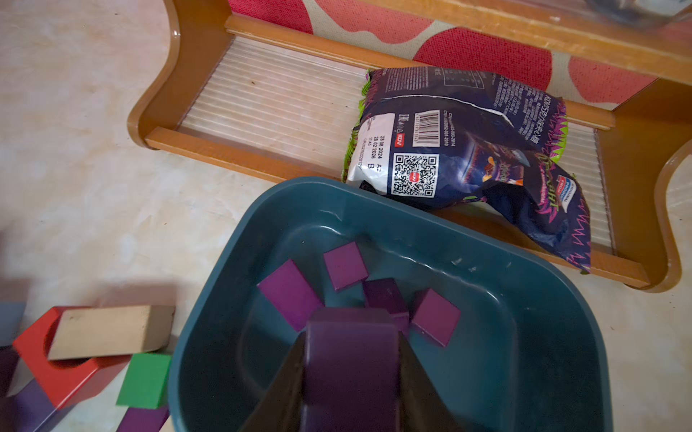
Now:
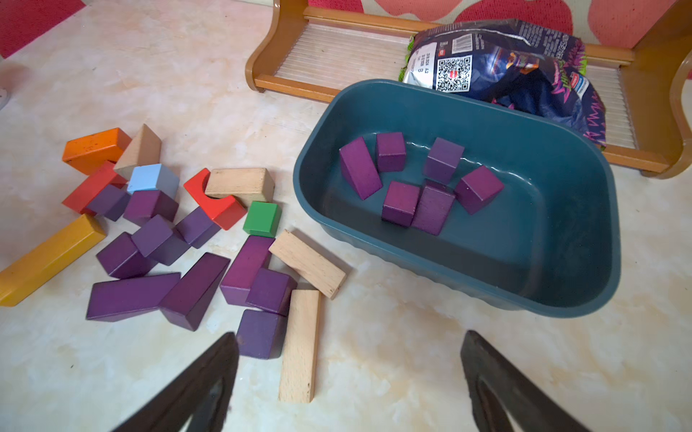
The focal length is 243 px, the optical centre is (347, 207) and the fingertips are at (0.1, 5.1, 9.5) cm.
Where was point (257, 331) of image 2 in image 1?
out of view
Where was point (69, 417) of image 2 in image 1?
out of view
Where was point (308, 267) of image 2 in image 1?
out of view
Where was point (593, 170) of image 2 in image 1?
[580, 329]
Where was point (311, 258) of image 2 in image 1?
out of view
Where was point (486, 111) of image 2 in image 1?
[455, 235]
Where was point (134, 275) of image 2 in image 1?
out of view
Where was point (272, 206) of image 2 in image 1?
[162, 363]
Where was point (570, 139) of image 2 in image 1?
[556, 284]
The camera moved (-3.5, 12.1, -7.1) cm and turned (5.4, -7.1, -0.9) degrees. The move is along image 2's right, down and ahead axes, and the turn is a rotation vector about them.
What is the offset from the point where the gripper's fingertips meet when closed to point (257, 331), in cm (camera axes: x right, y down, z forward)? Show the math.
Same point in image 1: out of view, so can't triangulate
Estimated depth ≈ 18.6 cm
Right of the camera ≈ -6.9 cm
Down from the camera ≈ 8.9 cm
From the fingertips = (right, down, depth) - fingertips = (-6.9, 8.9, 18.6) - (0.1, 5.1, 9.5) = (-7.0, 3.8, 9.1) cm
Would the fingertips close on that exact spot? no
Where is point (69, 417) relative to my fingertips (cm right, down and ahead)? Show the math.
Same point in image 1: out of view, so can't triangulate
Estimated depth ≈ 19.2 cm
Right of the camera ≈ -22.0 cm
Down from the camera ≈ 15.5 cm
From the fingertips = (right, down, depth) - fingertips = (-22.0, 15.5, 19.2) - (0.1, 5.1, 9.5) = (-22.1, 10.4, 9.7) cm
Would the fingertips close on that exact spot? no
